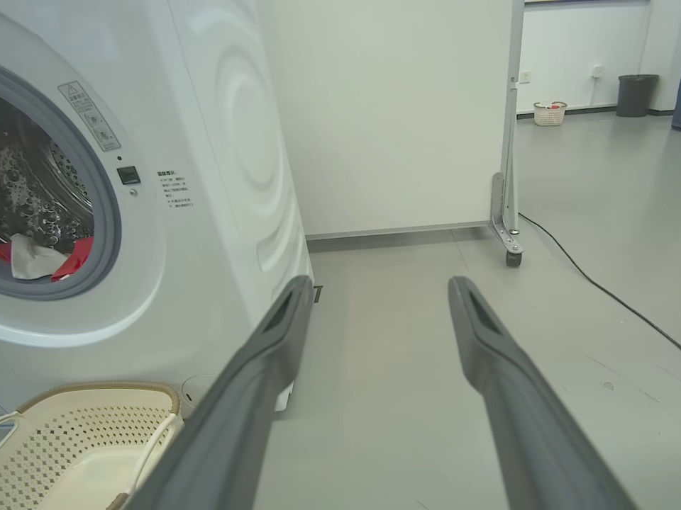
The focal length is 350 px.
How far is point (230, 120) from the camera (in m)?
0.54
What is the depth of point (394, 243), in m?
1.31
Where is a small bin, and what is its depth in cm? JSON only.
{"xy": [636, 95], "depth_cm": 283.2}
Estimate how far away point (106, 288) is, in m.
0.54
